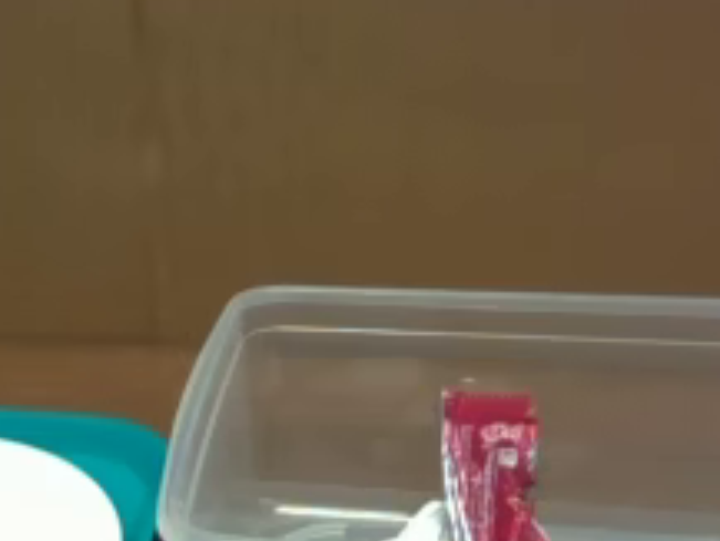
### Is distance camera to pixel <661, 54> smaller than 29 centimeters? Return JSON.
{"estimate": false}

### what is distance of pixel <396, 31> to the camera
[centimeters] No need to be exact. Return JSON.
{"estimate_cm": 57}

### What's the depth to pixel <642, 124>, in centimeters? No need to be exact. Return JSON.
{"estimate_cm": 58}

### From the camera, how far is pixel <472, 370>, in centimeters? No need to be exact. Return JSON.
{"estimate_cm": 44}

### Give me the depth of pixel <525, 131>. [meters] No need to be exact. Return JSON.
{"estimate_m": 0.58}

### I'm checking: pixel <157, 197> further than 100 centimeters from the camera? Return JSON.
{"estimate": false}

